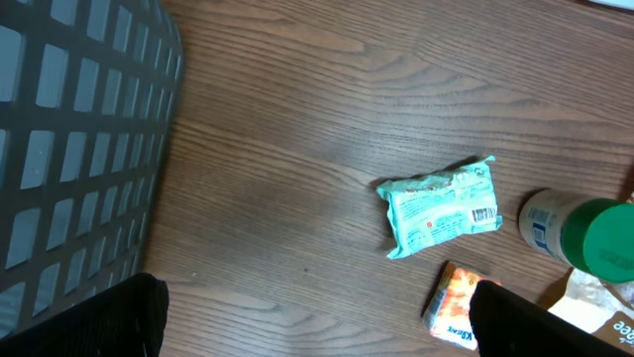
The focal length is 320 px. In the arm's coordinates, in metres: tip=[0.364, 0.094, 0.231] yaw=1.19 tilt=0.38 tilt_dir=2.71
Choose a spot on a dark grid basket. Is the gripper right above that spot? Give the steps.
Dark grid basket: pixel (93, 59)
Where the gripper would land: (312, 193)
Gap right in the picture ≈ -0.111 m
Gap up in the picture ≈ 0.087 m
Picture right, in the arm's axes = (cos(yaw), sin(yaw)) = (cos(1.19), sin(1.19)) = (0.372, 0.928)
Picture up, in the arm's axes = (-sin(yaw), cos(yaw)) = (-0.928, 0.372)
Move = gap right · picture right + gap up · picture up = -0.111 · (0.372, 0.928) + 0.087 · (-0.928, 0.372) = (-0.122, -0.071) m
Goal = tip + move = (0.364, 0.094) + (-0.122, -0.071) = (0.242, 0.023) m
Length of the move = √((-0.122)² + (-0.071)²) = 0.141 m
Lined up (within 0.02 m)? 0.141 ≥ 0.02, so no
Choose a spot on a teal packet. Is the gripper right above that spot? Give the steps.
Teal packet: pixel (443, 203)
Where the gripper would land: (312, 193)
Gap right in the picture ≈ 0.127 m
Gap up in the picture ≈ -0.005 m
Picture right, in the arm's axes = (cos(yaw), sin(yaw)) = (cos(1.19), sin(1.19)) = (0.372, 0.928)
Picture up, in the arm's axes = (-sin(yaw), cos(yaw)) = (-0.928, 0.372)
Move = gap right · picture right + gap up · picture up = 0.127 · (0.372, 0.928) + (-0.005) · (-0.928, 0.372) = (0.052, 0.116) m
Goal = tip + move = (0.364, 0.094) + (0.052, 0.116) = (0.416, 0.210) m
Length of the move = √(0.052² + 0.116²) = 0.127 m
Lined up (within 0.02 m)? 0.127 ≥ 0.02, so no
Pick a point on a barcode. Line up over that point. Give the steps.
Barcode: pixel (538, 214)
Where the gripper would land: (312, 193)
Gap right in the picture ≈ 0.218 m
Gap up in the picture ≈ -0.014 m
Picture right, in the arm's axes = (cos(yaw), sin(yaw)) = (cos(1.19), sin(1.19)) = (0.372, 0.928)
Picture up, in the arm's axes = (-sin(yaw), cos(yaw)) = (-0.928, 0.372)
Move = gap right · picture right + gap up · picture up = 0.218 · (0.372, 0.928) + (-0.014) · (-0.928, 0.372) = (0.094, 0.197) m
Goal = tip + move = (0.364, 0.094) + (0.094, 0.197) = (0.458, 0.291) m
Length of the move = √(0.094² + 0.197²) = 0.218 m
Already lined up (within 0.02 m)? 0.218 ≥ 0.02, so no
